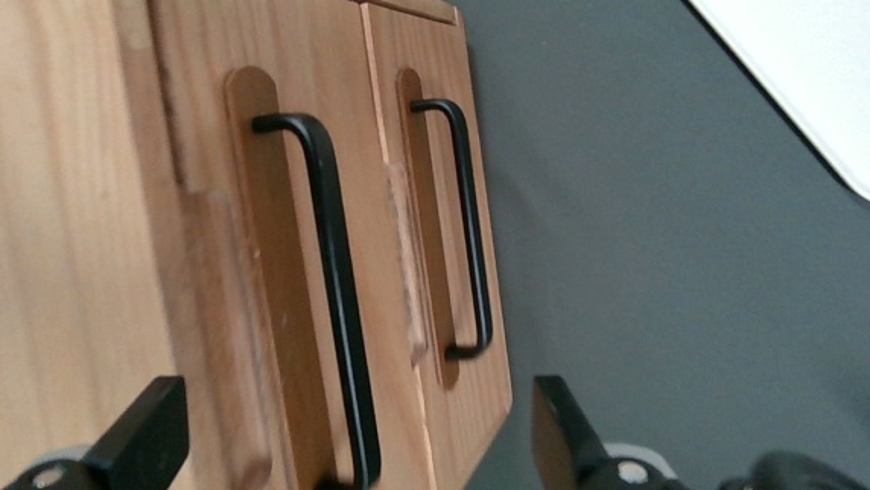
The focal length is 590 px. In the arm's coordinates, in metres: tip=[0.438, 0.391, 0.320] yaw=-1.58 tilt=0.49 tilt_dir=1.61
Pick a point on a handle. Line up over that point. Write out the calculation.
Handle: pixel (311, 131)
Spot straight below the gripper: (586, 192)
Error right in the image ~ -0.057 m
Error up in the image ~ 0.062 m
Image right, in the arm's axes = (cos(yaw), sin(yaw)) = (cos(-1.58), sin(-1.58)) = (-0.009, -1.000)
Image up, in the arm's axes = (-sin(yaw), cos(yaw)) = (1.000, -0.009)
Move = error right * image right + error up * image up = -0.057 * (-0.009, -1.000) + 0.062 * (1.000, -0.009) = (0.063, 0.056) m
Target = tip + move = (0.438, 0.391) + (0.063, 0.056) = (0.501, 0.447) m
Length of the move = sqrt(0.063**2 + 0.056**2) = 0.084 m
Lined up before the move (within 0.02 m)? 0.084 >= 0.02, so no
